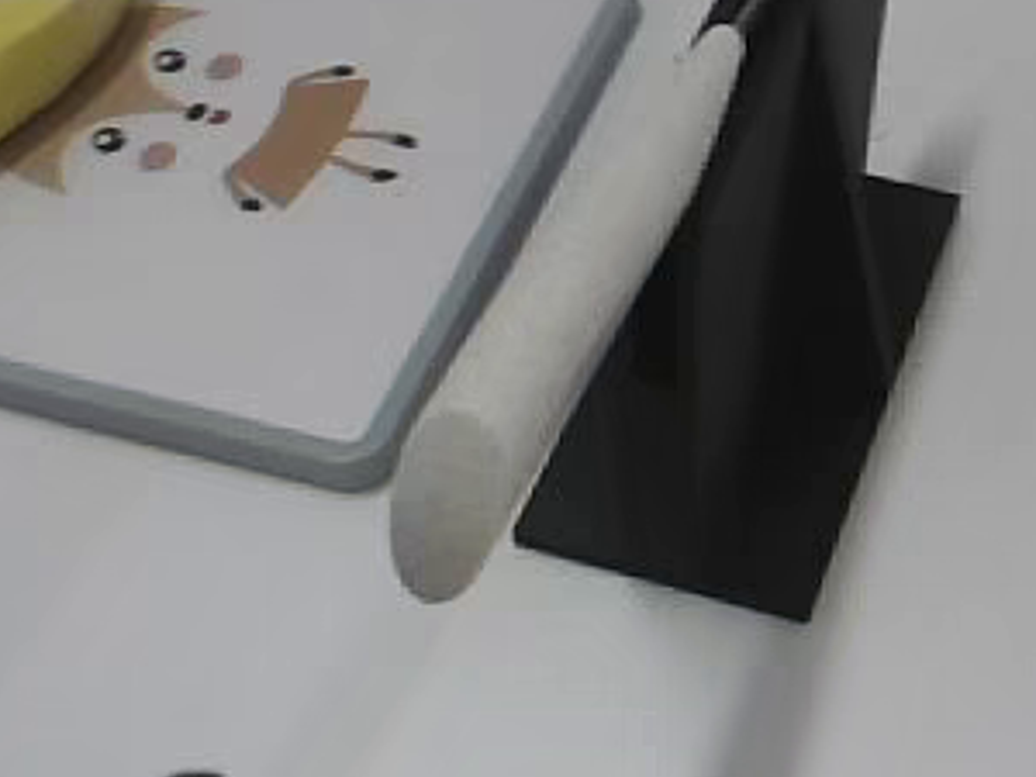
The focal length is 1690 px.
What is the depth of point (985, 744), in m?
0.395
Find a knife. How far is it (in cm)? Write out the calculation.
Location: (581, 333)
Endpoints: (574, 187), (668, 240)
Size in pixels = √((668 - 574)² + (240 - 187)²) = 108 px
Real size ≈ 1.9 cm
Distance from the camera = focal length · real size / size in pixels = 1690 · 1.9 / 108 = 29.7 cm
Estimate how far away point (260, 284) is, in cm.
47.2
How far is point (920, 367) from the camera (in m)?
0.463
